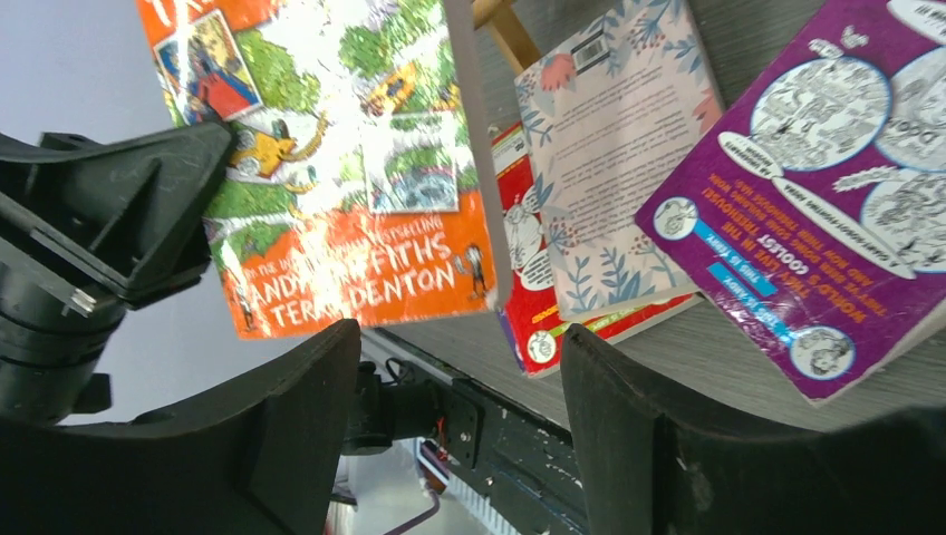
Query: If this image loads line by line from the top down, which of the purple paperback book at x=797, y=212 or the red book at x=533, y=326 appears on screen first?
Result: the purple paperback book
Query: If the items were listed from top to bottom as they appear in the image, would the purple paperback book at x=797, y=212 come before the pale floral book at x=619, y=100?
Result: no
Query: So that the arms' paths don't cross, which object should the left-hand arm in the image handle, the pale floral book at x=619, y=100 or the purple paperback book at x=797, y=212?
Result: the pale floral book
Query: Suppose the pale floral book at x=619, y=100 stays put and the purple paperback book at x=797, y=212 gets nudged away from it. Seen from the camera, does the purple paperback book at x=797, y=212 slide right or left?
Result: right
